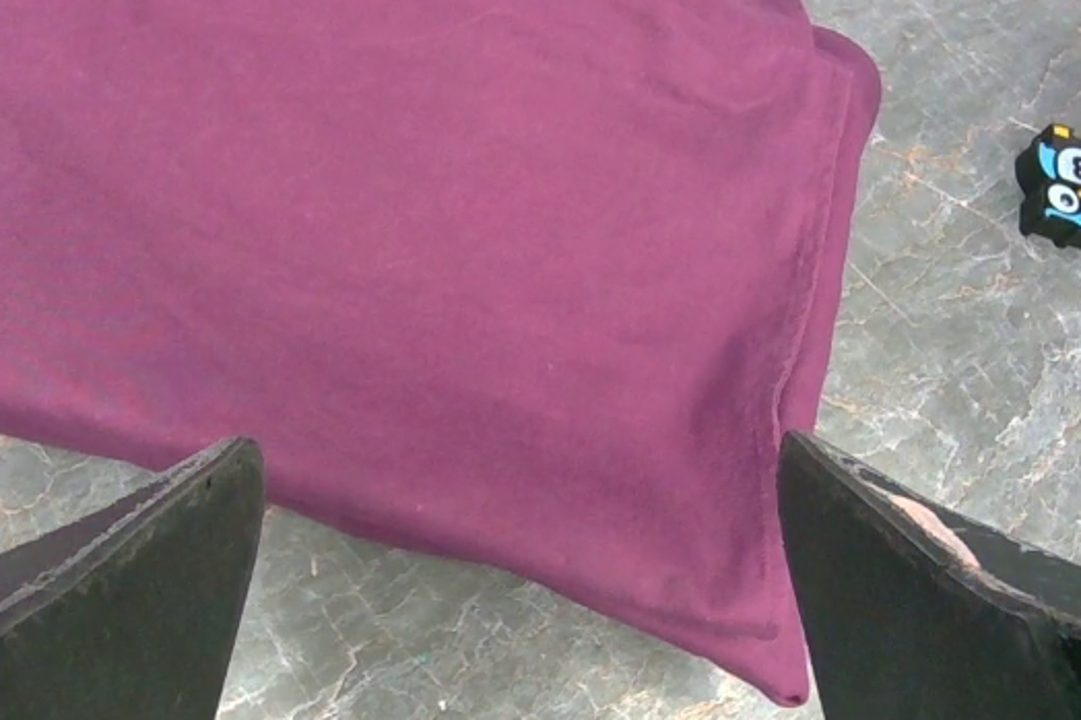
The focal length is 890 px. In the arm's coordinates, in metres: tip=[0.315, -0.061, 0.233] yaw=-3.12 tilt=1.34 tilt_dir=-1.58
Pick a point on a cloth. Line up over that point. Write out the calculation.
Cloth: pixel (347, 176)
Where the gripper would land: (441, 636)
Gap right in the image ≈ -0.047 m
Gap up in the image ≈ 0.162 m
Image right, in the arm's axes = (cos(yaw), sin(yaw)) = (cos(-3.12), sin(-3.12)) = (-1.000, -0.022)
Image up, in the arm's axes = (-sin(yaw), cos(yaw)) = (0.022, -1.000)
Move = gap right * image right + gap up * image up = -0.047 * (-1.000, -0.022) + 0.162 * (0.022, -1.000) = (0.051, -0.161) m
New position = tip + move = (0.315, -0.061) + (0.051, -0.161) = (0.366, -0.222) m
Length of the move = sqrt(0.051^2 + (-0.161)^2) = 0.169 m
Lined up before moving (within 0.02 m)? 0.169 >= 0.02, so no
